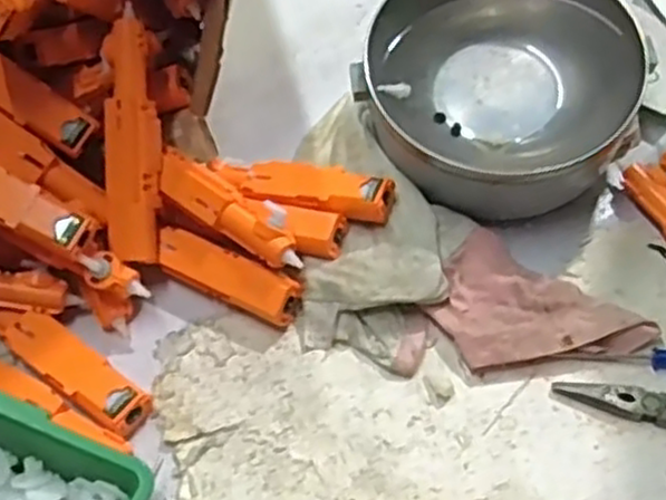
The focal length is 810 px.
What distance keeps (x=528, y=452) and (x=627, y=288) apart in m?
0.105

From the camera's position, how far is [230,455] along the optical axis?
1.229ft

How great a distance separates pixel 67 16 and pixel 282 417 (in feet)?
0.769

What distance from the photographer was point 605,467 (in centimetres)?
35.5

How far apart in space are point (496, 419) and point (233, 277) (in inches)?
5.77

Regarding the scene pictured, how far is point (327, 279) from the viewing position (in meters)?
0.405

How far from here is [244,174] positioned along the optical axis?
0.443m

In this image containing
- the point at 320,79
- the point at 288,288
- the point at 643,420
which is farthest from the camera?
the point at 320,79

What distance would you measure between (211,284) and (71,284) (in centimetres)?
7.2

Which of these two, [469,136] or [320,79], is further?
[320,79]

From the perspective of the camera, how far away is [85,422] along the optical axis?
38.1 centimetres

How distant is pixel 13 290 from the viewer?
41.1 centimetres

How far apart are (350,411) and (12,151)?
0.683ft

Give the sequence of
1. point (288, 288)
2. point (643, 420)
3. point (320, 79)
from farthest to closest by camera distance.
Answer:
1. point (320, 79)
2. point (288, 288)
3. point (643, 420)

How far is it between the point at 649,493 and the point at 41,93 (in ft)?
1.130

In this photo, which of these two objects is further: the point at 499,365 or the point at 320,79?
the point at 320,79

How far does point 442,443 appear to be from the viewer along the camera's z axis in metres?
0.369

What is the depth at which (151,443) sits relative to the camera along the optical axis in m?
0.385

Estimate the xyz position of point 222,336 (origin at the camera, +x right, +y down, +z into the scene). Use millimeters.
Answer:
(-56, 44, 413)

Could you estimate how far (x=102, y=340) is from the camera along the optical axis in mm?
417

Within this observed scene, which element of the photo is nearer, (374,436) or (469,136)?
(374,436)

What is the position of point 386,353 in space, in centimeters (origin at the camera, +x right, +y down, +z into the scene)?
(2.6, 5.1, 39.4)

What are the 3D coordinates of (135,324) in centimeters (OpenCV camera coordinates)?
(-10.1, 3.8, 42.1)
